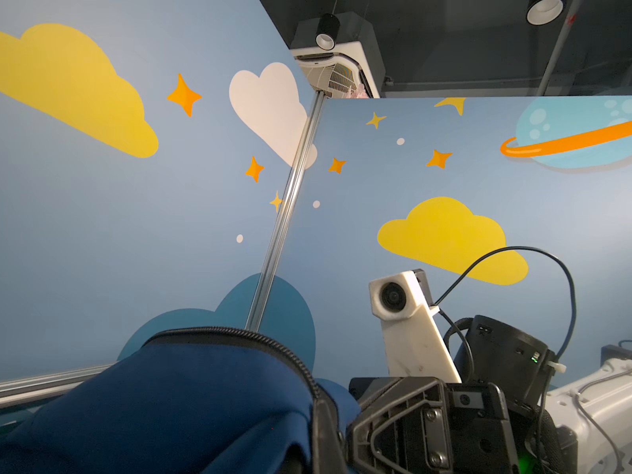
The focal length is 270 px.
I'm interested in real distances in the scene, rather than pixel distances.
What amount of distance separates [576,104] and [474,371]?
2.215 feet

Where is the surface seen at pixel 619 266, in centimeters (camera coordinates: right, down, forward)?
(58.3, 5.3, 53.2)

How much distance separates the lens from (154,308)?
1.866 ft

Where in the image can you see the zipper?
(260, 339)

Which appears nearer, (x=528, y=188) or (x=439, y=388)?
(x=439, y=388)

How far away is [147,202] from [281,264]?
415 millimetres

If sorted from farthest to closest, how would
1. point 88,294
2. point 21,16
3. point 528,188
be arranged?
point 528,188
point 88,294
point 21,16

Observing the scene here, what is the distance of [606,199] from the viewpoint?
22.06 inches

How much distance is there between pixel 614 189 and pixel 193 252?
0.894 metres

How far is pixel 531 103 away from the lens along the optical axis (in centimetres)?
64.7

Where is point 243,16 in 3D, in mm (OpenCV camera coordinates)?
(-163, -451, 616)

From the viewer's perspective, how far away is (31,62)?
36.6 cm

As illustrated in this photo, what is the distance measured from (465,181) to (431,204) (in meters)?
0.086

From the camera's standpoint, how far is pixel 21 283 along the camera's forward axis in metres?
0.388

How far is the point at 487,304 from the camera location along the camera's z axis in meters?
0.600

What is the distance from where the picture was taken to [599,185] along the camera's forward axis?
57.0cm

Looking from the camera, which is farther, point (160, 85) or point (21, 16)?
point (160, 85)

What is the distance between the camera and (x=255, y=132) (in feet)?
2.311
